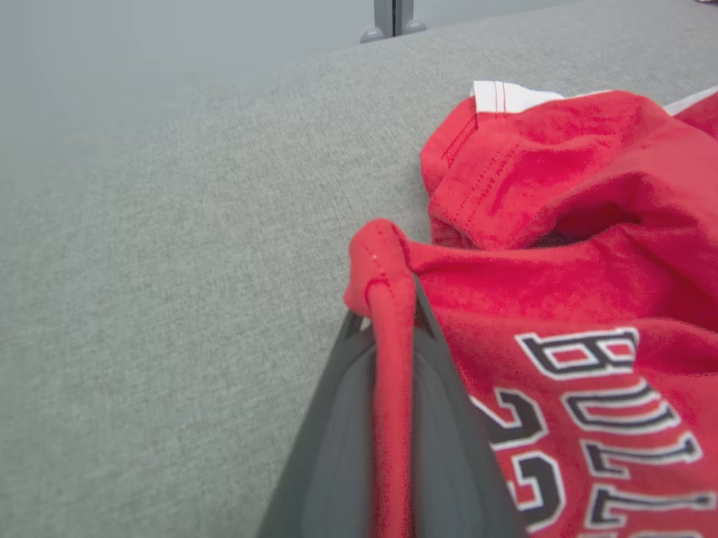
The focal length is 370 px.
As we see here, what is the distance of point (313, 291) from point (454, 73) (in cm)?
18.7

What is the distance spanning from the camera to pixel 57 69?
488 mm

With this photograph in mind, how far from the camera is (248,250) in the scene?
0.579 ft

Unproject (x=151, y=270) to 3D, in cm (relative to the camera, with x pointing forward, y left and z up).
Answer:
(17.8, 9.5, 0.0)

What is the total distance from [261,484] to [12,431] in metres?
0.100

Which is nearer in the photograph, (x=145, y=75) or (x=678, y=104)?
(x=678, y=104)

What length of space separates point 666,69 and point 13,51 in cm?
68.9

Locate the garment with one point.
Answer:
(631,246)

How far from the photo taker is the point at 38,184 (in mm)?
230

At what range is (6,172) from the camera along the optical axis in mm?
243

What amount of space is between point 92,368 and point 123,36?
1.655ft

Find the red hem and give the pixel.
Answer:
(390, 300)

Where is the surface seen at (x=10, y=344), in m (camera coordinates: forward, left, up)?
(0.167, 0.149, -0.032)

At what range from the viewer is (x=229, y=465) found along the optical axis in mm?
130

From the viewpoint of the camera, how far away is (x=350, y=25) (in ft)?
1.752

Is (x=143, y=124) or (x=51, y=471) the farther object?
(x=143, y=124)

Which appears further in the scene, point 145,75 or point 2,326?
point 145,75

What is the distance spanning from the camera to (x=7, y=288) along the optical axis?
185mm

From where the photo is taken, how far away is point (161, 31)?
483 millimetres
